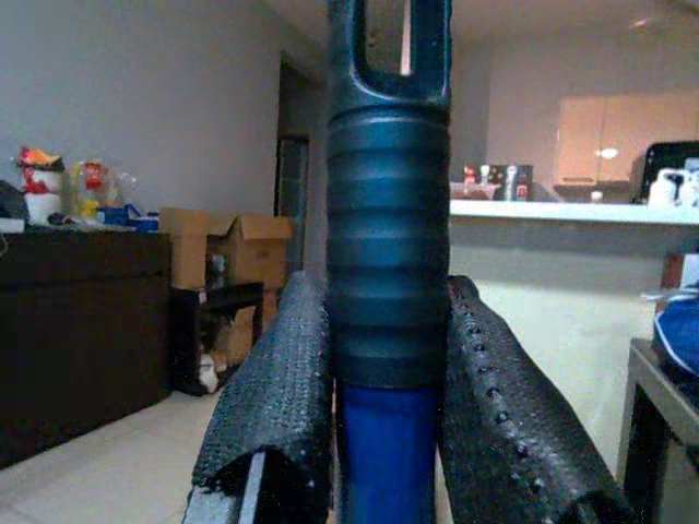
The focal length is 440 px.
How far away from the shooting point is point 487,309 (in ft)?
0.279

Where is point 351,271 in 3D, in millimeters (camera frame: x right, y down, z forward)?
(1, 3, 79)

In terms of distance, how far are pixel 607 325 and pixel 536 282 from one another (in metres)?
0.190

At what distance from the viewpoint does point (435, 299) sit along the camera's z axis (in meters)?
0.079

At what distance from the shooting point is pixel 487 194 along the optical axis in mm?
1198

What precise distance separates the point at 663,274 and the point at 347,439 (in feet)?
3.897

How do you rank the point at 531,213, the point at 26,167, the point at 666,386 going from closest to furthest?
1. the point at 666,386
2. the point at 531,213
3. the point at 26,167

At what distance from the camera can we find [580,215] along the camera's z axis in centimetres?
91.1

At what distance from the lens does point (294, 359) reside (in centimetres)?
7.2

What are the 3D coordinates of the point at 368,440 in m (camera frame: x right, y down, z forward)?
(0.004, 0.034, 0.080)

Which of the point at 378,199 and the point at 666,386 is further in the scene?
the point at 666,386

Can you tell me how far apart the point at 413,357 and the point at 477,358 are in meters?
0.011

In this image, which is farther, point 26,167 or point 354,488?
point 26,167

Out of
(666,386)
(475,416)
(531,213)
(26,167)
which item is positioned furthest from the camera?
(26,167)

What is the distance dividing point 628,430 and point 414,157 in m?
1.197

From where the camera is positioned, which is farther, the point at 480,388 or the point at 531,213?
the point at 531,213

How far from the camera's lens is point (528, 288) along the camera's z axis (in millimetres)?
1138

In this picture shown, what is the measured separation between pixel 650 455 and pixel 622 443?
0.064m

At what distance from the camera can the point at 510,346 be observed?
0.074 meters

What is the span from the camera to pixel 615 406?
1053 millimetres

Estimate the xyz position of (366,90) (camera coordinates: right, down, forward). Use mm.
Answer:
(3, -28, 75)

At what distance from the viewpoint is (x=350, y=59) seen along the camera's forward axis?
0.252 ft

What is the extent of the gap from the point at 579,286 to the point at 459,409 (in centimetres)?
115.5
